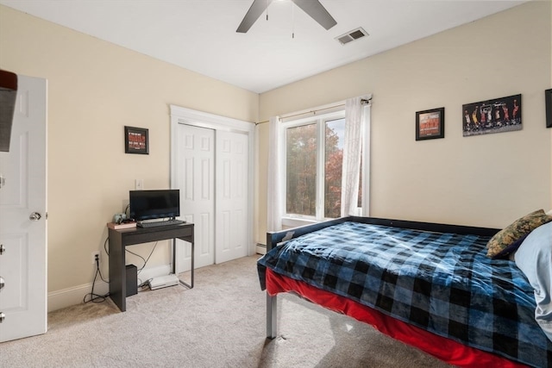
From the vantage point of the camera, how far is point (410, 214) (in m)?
2.80

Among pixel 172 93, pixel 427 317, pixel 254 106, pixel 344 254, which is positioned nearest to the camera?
pixel 427 317

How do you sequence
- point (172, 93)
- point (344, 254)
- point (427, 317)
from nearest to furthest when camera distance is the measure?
1. point (427, 317)
2. point (344, 254)
3. point (172, 93)

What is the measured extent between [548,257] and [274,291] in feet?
4.83

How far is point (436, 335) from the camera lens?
124 centimetres

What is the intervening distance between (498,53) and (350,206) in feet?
6.35

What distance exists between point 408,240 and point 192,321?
1.92m

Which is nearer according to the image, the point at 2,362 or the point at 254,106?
the point at 2,362

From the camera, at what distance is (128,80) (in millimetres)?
2959

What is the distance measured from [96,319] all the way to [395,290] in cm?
246

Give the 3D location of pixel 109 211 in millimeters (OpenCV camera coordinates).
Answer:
(-1795, 297, 2832)

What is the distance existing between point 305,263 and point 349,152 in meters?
1.79

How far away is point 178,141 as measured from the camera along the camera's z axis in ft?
11.2

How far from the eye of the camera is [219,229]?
3.89 metres

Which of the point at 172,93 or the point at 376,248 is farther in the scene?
the point at 172,93

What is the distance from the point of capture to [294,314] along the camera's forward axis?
7.78 ft

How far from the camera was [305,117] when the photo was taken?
12.3 feet

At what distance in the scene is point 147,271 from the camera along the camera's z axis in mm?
3104

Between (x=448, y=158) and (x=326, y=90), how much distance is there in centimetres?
169

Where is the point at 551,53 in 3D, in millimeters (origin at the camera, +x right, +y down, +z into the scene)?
(2169, -1025, 2072)

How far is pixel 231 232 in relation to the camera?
4.05 meters

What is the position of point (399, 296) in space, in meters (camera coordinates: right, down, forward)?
(0.63, 0.57, 1.34)

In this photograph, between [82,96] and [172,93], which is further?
[172,93]
